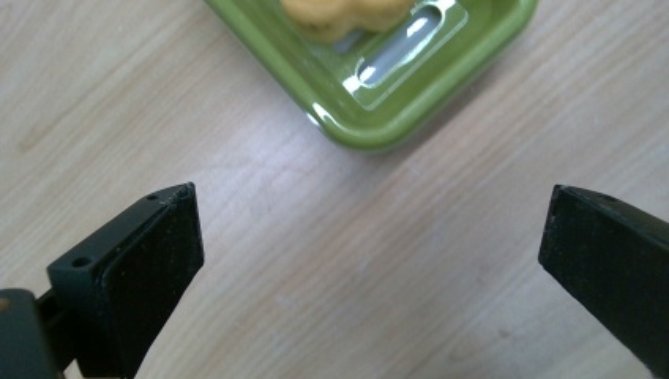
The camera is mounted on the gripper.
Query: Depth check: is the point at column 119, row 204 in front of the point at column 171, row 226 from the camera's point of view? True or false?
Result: False
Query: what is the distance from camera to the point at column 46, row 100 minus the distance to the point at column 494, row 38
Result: 2.5 inches more distance.
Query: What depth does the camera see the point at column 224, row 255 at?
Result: Its depth is about 6.6 inches.
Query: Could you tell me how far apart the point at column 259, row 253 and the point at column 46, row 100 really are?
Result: ~5.4 inches
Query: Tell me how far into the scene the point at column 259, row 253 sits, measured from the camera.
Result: 6.5 inches from the camera.
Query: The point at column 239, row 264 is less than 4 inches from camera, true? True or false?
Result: False
